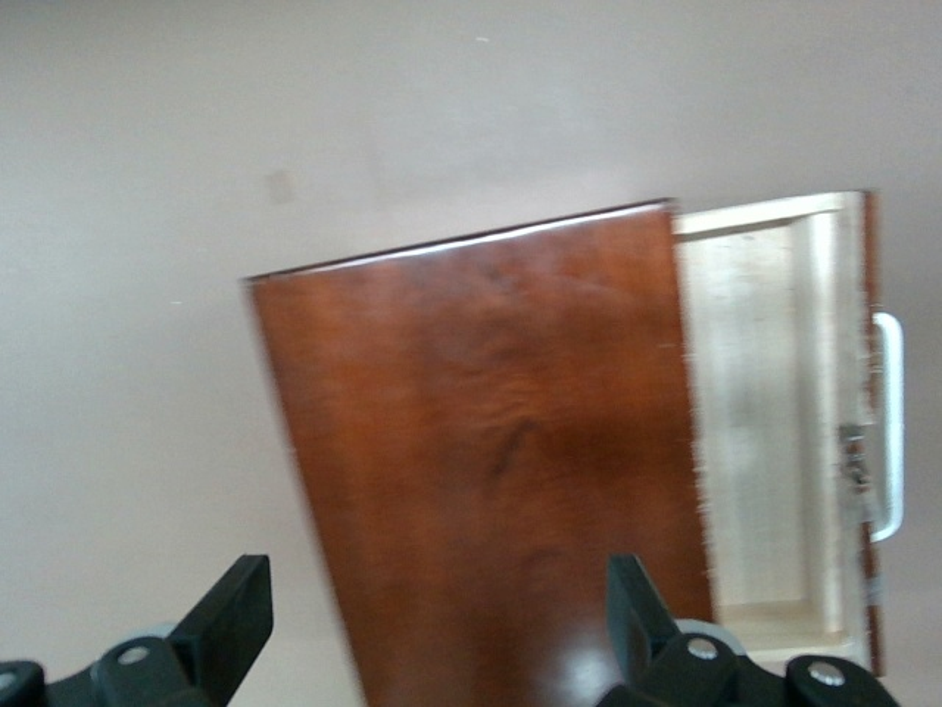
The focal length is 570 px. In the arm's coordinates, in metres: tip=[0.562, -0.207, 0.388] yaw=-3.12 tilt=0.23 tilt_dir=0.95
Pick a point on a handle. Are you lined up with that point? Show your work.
Handle: pixel (888, 324)
Going straight down, the gripper lands at: (501, 379)
Offset right in the picture ≈ 0.244 m
Offset up in the picture ≈ 0.024 m
Picture right, in the arm's axes = (cos(yaw), sin(yaw)) = (cos(-3.12), sin(-3.12)) = (-1.000, -0.022)
Picture up, in the arm's axes = (-sin(yaw), cos(yaw)) = (0.022, -1.000)
Move = offset right × picture right + offset up × picture up = 0.244 × (-1.000, -0.022) + 0.024 × (0.022, -1.000) = (-0.243, -0.029) m
Target = tip + move = (0.562, -0.207) + (-0.243, -0.029) = (0.319, -0.236) m
Distance to move = √((-0.243)² + (-0.029)²) = 0.245 m
Lined up (within 0.02 m)? 0.245 ≥ 0.02, so no
